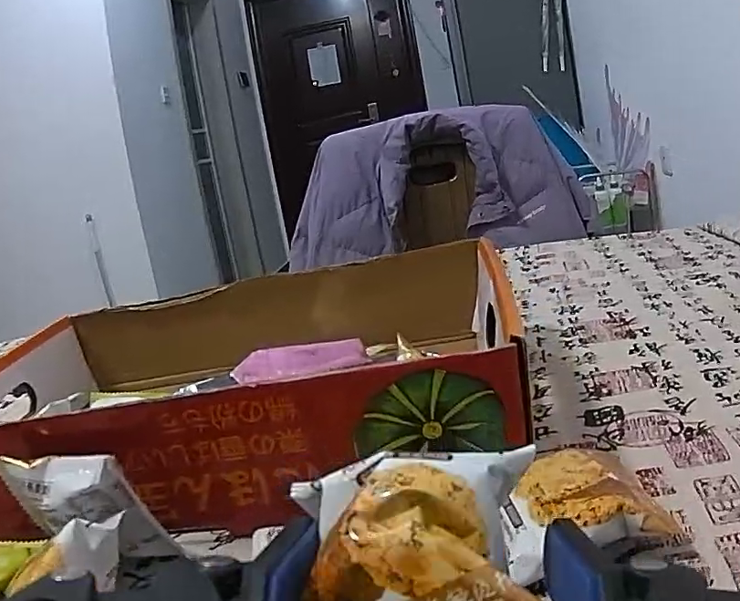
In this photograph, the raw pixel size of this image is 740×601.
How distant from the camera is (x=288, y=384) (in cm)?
24.9

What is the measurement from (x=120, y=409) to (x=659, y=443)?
232 mm

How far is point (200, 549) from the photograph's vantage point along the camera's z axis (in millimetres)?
271

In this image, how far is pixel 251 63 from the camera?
15.365ft

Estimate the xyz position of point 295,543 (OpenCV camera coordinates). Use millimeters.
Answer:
(-14, 44, 117)

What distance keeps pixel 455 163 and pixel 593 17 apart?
1.516 m

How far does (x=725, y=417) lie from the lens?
0.946 feet

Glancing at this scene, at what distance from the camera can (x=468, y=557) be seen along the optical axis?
0.373 ft

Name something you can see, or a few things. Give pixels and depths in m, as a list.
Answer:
- gold-edged cracker packet (414,573): 0.112 m

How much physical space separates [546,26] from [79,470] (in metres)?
3.086

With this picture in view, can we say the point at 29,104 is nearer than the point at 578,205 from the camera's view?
No

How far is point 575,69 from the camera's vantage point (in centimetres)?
289.9

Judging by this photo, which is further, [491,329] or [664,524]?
[491,329]

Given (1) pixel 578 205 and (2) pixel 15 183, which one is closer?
(1) pixel 578 205

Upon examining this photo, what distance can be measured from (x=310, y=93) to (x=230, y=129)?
0.872 meters

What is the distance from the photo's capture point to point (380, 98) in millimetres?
4683

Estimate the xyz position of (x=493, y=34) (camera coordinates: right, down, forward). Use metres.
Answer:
(0.539, -1.237, 2.930)

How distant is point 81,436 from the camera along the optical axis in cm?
26.5
